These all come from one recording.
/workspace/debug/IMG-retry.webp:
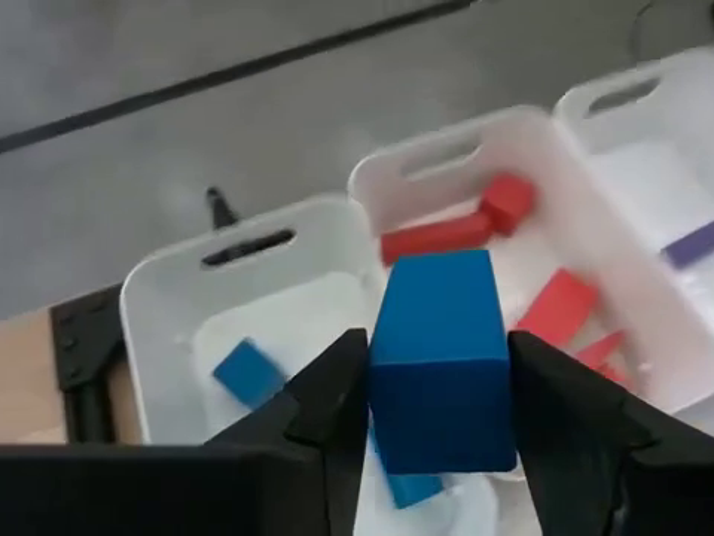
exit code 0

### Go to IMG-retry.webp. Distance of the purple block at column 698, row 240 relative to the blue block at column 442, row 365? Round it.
31 cm

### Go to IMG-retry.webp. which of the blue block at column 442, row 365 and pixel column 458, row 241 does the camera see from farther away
pixel column 458, row 241

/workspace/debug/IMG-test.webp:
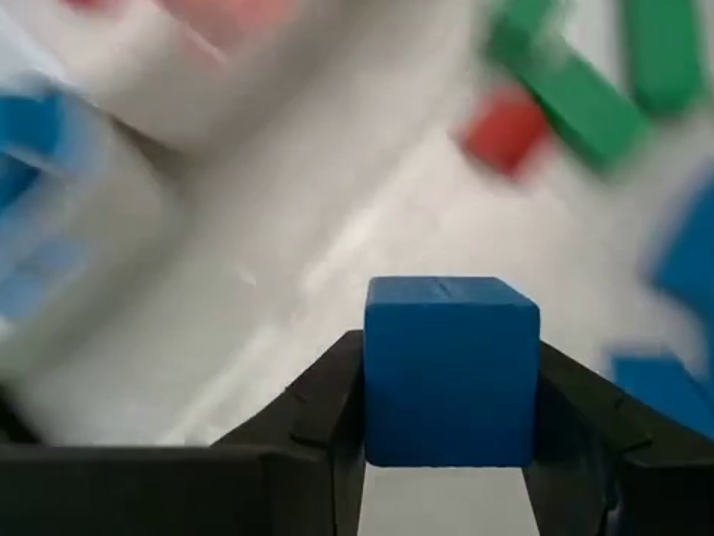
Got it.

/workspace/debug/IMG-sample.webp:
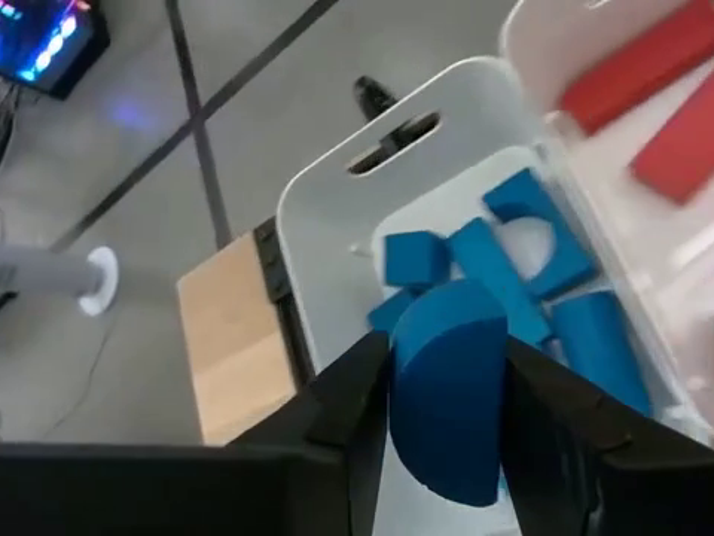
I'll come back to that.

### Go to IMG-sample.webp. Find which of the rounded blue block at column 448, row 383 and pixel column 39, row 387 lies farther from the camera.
pixel column 39, row 387

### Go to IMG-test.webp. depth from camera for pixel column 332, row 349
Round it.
10 cm

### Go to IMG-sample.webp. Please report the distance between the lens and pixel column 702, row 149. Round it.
21 cm

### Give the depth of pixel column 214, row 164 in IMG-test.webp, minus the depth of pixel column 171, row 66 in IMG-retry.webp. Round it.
-145 cm

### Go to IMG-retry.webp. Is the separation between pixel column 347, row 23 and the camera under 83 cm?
nope

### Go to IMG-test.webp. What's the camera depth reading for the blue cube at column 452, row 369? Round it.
8 cm

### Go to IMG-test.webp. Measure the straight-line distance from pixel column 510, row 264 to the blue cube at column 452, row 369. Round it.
15 cm

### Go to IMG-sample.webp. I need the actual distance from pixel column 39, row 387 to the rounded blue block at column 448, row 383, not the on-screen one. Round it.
272 cm

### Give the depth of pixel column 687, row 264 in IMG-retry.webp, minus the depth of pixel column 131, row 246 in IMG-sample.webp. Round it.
-172 cm

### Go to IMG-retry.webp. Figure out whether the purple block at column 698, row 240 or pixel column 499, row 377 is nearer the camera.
pixel column 499, row 377

